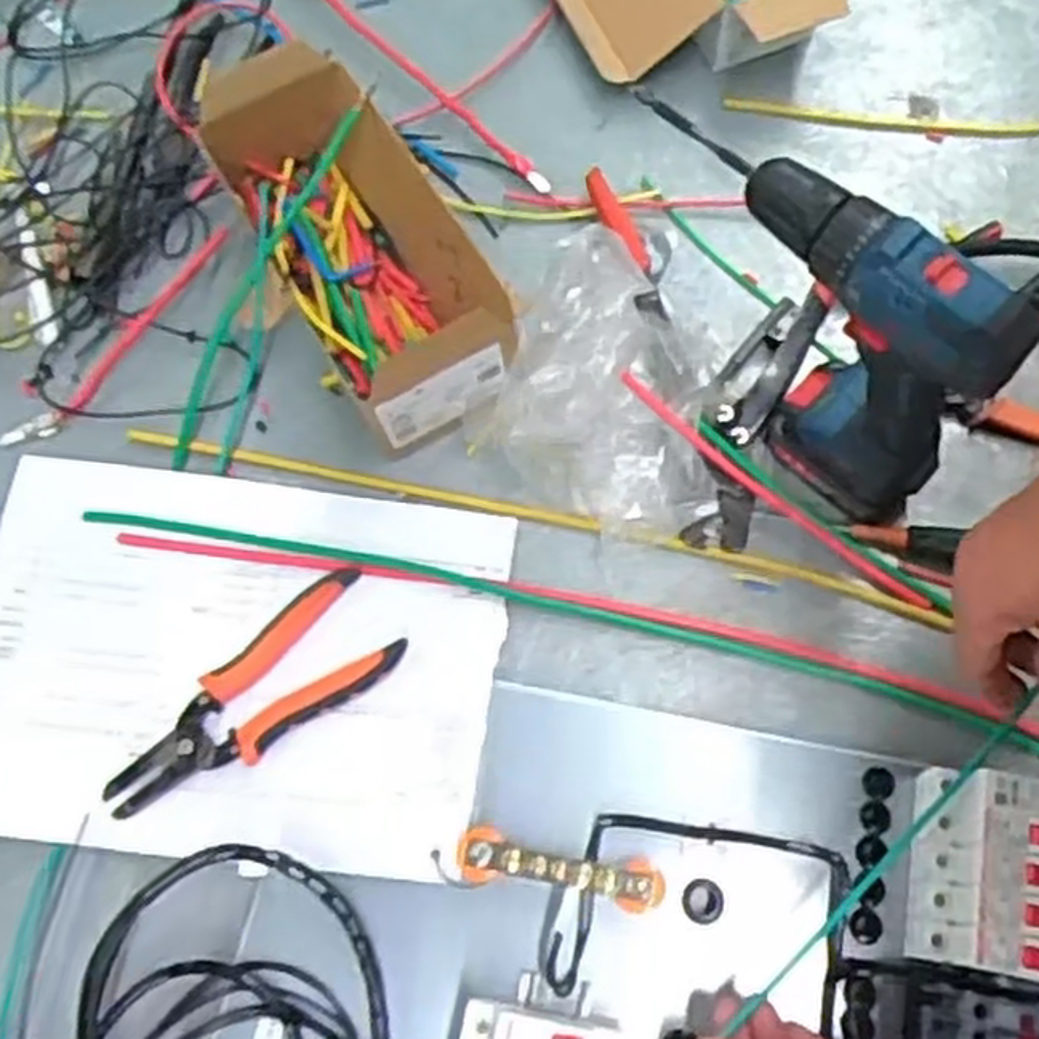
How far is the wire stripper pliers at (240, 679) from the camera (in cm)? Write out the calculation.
Edges: (132, 817), (391, 641)
Actual size across the line of sight: about 17.3 cm
Size in the image = sqrt((391 - 132)^2 + (817 - 641)^2) = 313 px
Focal length: about 1110 px
Depth = focal length * actual size / size in the image = 1110 * 17.3 / 313 = 61.4 cm
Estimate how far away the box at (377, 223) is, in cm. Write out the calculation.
Edges: (232, 66), (474, 413)
Actual size across the line of sight: about 26.3 cm
Size in the image = sqrt((474 - 232)^2 + (413 - 66)^2) = 423 px
Depth = focal length * actual size / size in the image = 1110 * 26.3 / 423 = 69.0 cm
